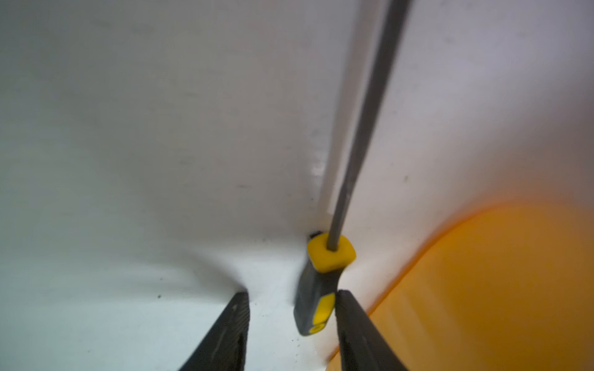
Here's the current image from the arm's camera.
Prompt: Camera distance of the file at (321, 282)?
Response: 7.5 centimeters.

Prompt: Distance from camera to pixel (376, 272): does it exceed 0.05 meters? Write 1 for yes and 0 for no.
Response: 1

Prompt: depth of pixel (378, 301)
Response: 13.5 centimeters.

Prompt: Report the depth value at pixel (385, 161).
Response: 6.7 centimeters.

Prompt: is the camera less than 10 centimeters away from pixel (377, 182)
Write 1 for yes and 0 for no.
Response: 1

